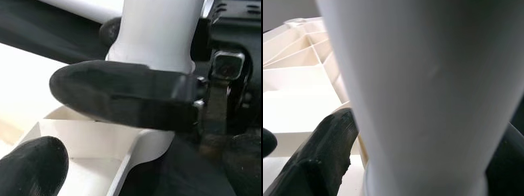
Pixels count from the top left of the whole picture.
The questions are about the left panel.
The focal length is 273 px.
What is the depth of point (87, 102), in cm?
11.5
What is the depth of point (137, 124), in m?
0.11
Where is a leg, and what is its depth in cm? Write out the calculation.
Pixel: (160, 16)
Opposite edges: (123, 6), (196, 22)
Span in pixels = √((196 − 123)² + (22 − 6)²) = 75 px
Actual span ≈ 3.6 cm
Depth = focal length × actual span ÷ span in pixels = 273 × 3.6 ÷ 75 = 13.1 cm
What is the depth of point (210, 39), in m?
0.12
